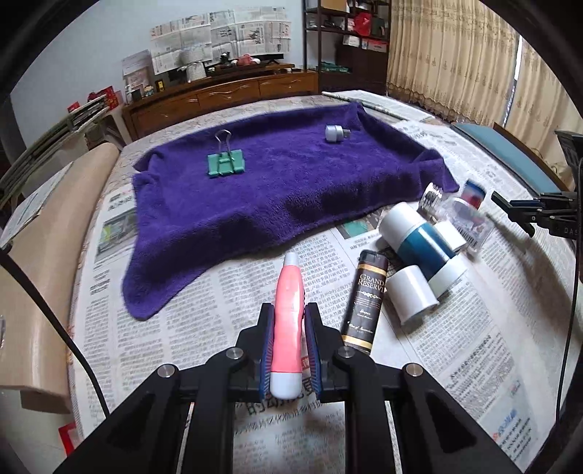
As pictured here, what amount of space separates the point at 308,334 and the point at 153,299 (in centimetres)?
12.6

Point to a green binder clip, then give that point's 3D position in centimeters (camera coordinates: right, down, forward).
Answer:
(225,163), at (-7.4, -10.5, 24.0)

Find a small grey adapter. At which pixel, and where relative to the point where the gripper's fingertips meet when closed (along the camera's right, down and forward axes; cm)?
[334, 134], offset (6.5, -20.1, 14.5)

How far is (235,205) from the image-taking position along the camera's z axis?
21.0cm

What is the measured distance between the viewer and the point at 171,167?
0.810ft

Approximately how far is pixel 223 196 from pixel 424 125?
46.6 centimetres

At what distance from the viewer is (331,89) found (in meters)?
1.932

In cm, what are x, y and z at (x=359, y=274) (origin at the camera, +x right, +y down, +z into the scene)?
(5.1, 1.4, 15.4)

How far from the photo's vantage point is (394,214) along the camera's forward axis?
15.7 centimetres

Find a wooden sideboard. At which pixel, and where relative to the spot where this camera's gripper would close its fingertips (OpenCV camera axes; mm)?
[226, 98], offset (-551, -1415, 1468)

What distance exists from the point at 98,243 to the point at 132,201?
0.074m

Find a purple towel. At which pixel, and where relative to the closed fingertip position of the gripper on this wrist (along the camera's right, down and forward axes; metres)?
[284,193], offset (-0.002, -0.080, 0.033)

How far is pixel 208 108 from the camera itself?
159.4cm

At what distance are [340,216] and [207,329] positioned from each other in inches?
5.45

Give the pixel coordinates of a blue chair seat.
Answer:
(510, 157)

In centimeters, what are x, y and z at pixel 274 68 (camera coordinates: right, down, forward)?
(-12.3, -170.6, 153.4)

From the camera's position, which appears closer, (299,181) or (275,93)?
(299,181)

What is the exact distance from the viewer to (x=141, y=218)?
0.537 ft

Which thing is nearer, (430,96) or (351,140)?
(351,140)

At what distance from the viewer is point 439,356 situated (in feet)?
0.392

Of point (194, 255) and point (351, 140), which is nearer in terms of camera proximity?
point (194, 255)

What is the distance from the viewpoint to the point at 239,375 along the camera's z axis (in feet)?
0.224
